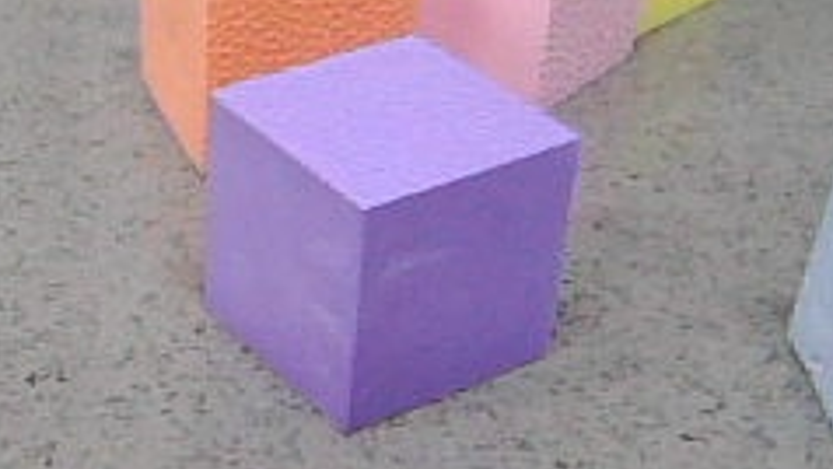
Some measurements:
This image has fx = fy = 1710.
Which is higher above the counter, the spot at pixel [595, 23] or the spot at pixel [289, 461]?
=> the spot at pixel [595, 23]
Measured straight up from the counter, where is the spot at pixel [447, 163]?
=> 0.06 meters
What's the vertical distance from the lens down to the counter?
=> 0.24 meters
